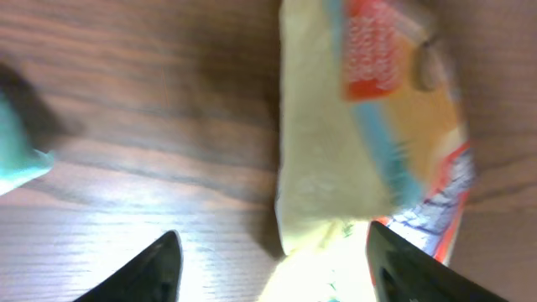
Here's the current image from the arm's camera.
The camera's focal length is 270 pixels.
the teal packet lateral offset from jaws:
10 cm to the left
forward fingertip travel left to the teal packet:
3 cm
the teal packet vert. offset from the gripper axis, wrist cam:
2 cm up
